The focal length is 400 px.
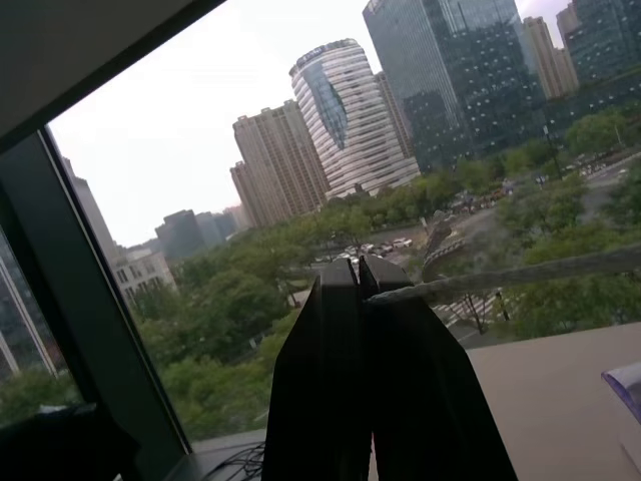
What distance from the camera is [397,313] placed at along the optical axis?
69mm

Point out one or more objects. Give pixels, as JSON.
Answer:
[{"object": "white cord", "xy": [520, 274]}]

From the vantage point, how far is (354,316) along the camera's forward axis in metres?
0.069

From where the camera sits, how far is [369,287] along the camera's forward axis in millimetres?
81

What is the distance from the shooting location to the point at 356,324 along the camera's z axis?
0.068 meters
